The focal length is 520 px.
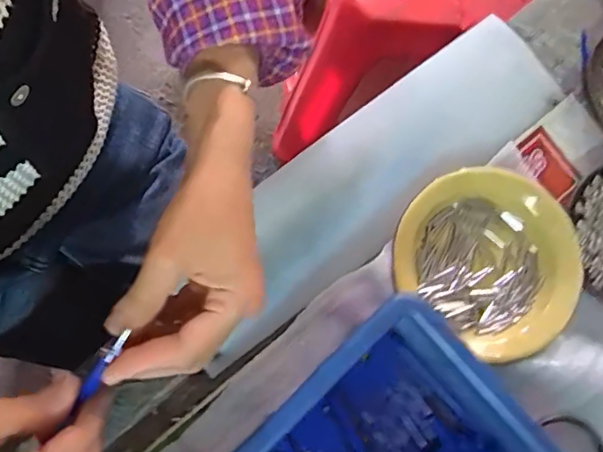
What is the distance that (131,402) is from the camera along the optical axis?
0.34 m

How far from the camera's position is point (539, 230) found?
39.1 cm

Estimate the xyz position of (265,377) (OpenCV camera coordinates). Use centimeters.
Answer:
(-2.6, 10.9, 37.1)

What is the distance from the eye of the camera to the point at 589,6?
44.0 cm

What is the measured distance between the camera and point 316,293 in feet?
1.24

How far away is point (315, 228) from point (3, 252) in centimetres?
23.3

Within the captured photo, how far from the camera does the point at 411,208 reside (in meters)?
0.39

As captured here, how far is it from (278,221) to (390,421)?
16.1cm

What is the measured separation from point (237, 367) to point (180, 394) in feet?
0.15

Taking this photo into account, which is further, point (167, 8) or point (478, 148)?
point (478, 148)

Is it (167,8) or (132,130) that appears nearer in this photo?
(167,8)

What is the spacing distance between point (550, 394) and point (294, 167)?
9.50 inches

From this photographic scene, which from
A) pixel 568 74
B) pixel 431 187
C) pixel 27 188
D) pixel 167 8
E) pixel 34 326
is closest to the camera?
pixel 167 8

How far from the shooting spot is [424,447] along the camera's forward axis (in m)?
0.36

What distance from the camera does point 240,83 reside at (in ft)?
0.95

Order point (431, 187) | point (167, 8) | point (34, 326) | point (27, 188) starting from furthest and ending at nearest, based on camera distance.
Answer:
point (34, 326) > point (431, 187) > point (27, 188) > point (167, 8)

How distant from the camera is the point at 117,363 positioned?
259 millimetres

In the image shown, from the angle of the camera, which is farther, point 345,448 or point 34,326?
point 34,326

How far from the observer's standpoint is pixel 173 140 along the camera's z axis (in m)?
0.50

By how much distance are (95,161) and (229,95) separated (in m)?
0.20

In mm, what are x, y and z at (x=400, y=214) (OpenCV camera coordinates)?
(73, -9, 386)

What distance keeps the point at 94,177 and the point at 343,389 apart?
0.888ft

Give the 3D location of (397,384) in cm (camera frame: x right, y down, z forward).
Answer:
(6.7, 11.2, 37.0)
